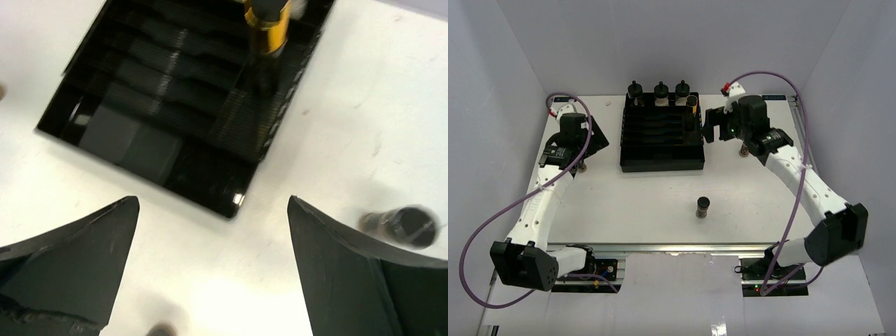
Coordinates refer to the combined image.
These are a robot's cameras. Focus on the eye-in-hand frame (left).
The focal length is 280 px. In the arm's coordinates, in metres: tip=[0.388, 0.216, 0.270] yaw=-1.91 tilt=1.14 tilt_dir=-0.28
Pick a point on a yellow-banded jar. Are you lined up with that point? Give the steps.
Yellow-banded jar: at (266, 27)
Going straight down, the gripper lands at: (241, 226)
Error right in the picture ≈ 0.036 m
Error up in the picture ≈ 0.186 m
Picture right, in the arm's axes = (cos(yaw), sin(yaw)) = (cos(-1.91), sin(-1.91)) = (-0.333, -0.943)
Picture up, in the arm's axes = (-sin(yaw), cos(yaw)) = (0.943, -0.333)
Move = error right × picture right + error up × picture up = 0.036 × (-0.333, -0.943) + 0.186 × (0.943, -0.333) = (0.163, -0.096) m
Goal = tip + move = (0.388, 0.216) + (0.163, -0.096) = (0.551, 0.120) m
Distance to move = √(0.163² + (-0.096)²) = 0.189 m
Lined up (within 0.02 m)? 0.189 ≥ 0.02, so no
